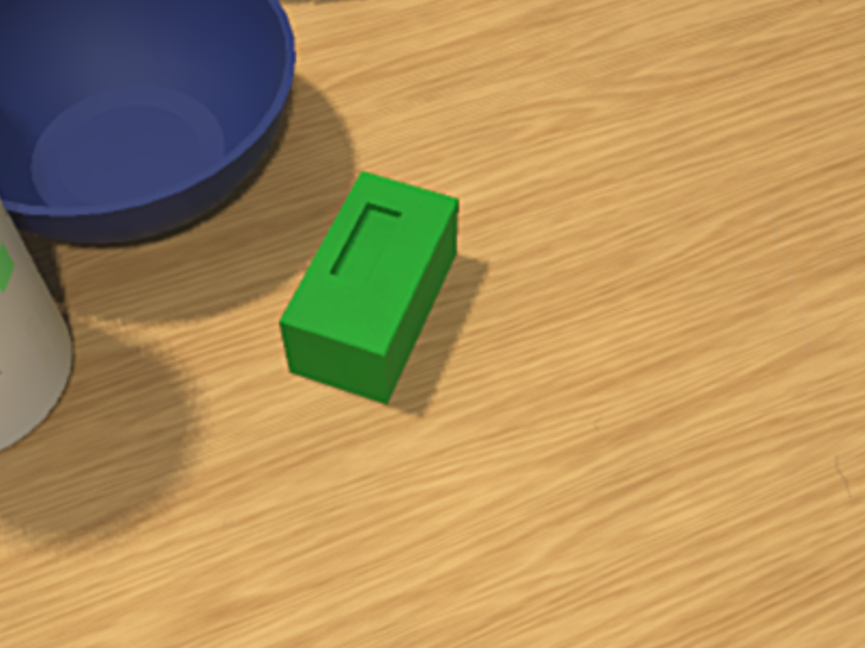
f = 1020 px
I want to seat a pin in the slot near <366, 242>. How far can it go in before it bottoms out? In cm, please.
0.3 cm
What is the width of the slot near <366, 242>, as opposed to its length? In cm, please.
1.2 cm
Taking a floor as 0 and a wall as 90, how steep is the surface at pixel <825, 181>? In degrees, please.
0 deg
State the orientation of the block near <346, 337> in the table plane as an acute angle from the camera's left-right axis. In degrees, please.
69 deg
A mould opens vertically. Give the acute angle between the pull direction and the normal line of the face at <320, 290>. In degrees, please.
0 deg
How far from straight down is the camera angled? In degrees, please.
34 deg
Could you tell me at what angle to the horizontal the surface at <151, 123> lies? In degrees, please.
0 deg
